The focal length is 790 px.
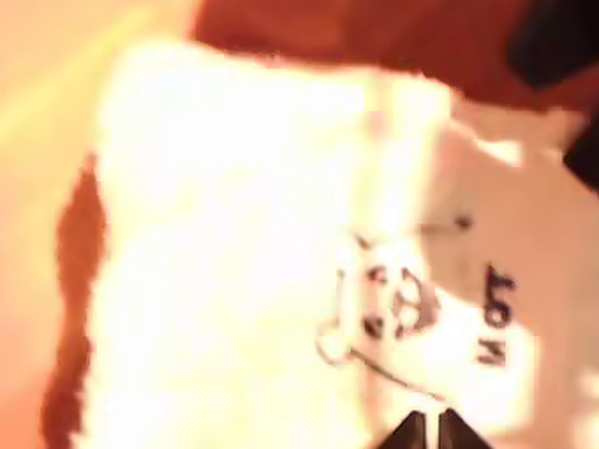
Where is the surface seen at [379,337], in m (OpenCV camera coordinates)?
(0.014, 0.020, 0.143)

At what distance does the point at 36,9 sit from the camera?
190 millimetres

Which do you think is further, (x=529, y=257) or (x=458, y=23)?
(x=458, y=23)

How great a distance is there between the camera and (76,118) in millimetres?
183

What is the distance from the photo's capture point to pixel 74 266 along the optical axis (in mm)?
173

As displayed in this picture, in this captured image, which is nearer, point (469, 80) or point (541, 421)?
point (541, 421)

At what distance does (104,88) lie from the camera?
0.187 metres

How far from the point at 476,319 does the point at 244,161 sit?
5.2 cm

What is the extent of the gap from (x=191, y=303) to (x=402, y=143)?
51mm

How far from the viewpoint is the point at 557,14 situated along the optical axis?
0.139 m

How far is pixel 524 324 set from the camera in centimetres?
15.2

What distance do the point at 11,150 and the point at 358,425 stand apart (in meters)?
0.094

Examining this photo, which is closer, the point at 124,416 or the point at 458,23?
the point at 124,416

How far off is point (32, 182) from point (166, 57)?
46 millimetres

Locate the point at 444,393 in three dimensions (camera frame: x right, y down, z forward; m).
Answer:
(0.027, 0.031, 0.144)

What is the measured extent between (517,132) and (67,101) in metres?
0.097

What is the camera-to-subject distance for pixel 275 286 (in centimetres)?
14.2

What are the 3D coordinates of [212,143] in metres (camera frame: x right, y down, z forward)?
(-0.015, -0.014, 0.146)

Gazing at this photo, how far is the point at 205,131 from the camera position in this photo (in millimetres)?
146

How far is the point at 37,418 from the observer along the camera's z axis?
0.530 feet
